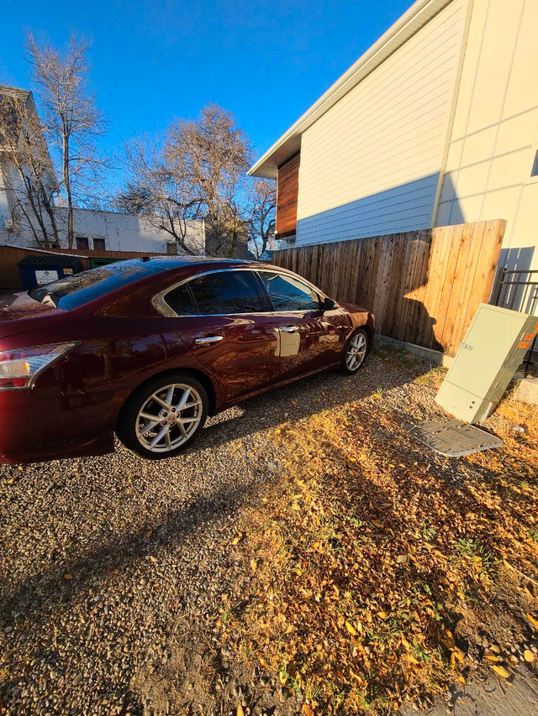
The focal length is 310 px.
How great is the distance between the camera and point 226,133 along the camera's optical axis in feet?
65.5

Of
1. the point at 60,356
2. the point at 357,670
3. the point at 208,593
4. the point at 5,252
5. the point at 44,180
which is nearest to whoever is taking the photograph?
the point at 357,670

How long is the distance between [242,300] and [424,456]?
2.25 meters

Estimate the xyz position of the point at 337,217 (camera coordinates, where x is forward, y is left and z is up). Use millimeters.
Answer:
(9938, -2229, 4568)

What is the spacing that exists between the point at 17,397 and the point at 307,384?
3.11 meters

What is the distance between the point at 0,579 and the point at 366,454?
2596 millimetres

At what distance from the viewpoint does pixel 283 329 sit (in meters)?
3.28

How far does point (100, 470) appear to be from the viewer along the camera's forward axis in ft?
8.19

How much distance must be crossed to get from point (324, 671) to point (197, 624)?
0.61 m

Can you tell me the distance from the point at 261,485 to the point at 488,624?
4.82ft

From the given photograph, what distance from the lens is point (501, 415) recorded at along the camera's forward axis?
352 centimetres

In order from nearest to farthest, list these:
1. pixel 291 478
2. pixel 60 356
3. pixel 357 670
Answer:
pixel 357 670, pixel 60 356, pixel 291 478

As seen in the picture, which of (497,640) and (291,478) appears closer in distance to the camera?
(497,640)

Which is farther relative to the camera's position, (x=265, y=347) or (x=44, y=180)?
(x=44, y=180)

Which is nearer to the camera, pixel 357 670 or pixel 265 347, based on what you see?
pixel 357 670

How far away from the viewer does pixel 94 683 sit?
1264 millimetres

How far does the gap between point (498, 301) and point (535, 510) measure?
4.24 meters

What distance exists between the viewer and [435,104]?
6.26 metres

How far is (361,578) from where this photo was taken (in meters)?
1.68

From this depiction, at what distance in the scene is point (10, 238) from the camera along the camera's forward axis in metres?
17.8

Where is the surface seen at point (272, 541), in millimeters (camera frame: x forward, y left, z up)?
(1897, -24, -1144)

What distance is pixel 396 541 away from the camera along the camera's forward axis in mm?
1910

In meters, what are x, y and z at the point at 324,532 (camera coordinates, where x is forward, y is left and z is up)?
(1.95, -0.36, -1.12)
